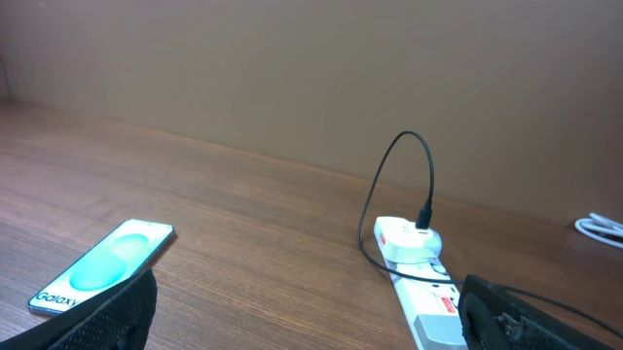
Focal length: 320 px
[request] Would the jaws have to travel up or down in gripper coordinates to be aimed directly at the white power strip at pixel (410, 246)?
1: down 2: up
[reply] 1
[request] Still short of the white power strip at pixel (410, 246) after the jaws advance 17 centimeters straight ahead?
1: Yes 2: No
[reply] 1
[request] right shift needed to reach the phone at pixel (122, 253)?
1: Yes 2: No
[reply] 2
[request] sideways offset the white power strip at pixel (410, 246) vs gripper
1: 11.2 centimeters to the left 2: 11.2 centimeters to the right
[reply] 2
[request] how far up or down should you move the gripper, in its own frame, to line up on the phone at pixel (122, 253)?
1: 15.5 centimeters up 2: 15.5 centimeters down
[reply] 2
